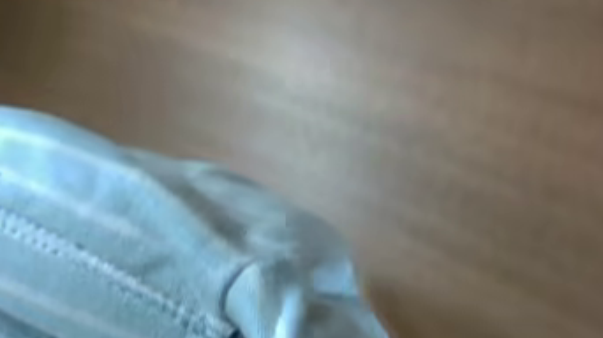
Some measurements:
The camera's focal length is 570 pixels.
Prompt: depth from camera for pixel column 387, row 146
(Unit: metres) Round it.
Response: 0.44 metres

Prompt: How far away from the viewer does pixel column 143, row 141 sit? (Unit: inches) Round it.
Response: 22 inches

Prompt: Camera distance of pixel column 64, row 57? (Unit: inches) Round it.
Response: 25 inches

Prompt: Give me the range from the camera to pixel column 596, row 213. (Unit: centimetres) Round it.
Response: 37 centimetres

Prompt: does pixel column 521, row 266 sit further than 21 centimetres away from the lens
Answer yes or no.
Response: Yes

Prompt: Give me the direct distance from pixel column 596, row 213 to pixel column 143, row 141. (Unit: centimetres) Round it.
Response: 39 centimetres

